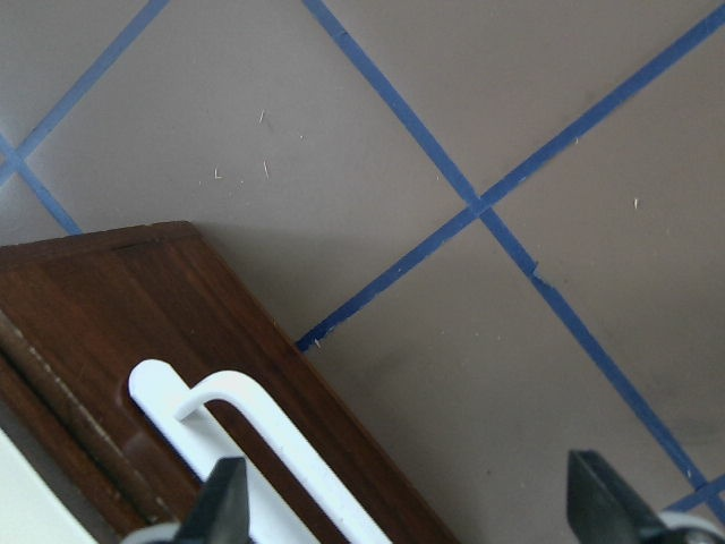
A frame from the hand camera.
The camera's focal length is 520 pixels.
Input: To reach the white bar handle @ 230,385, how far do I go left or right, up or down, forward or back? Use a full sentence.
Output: The TCP reaches the white bar handle @ 230,385 after a tool-frame translation of 0.07 meters left, 0.01 meters up and 0.05 meters forward.
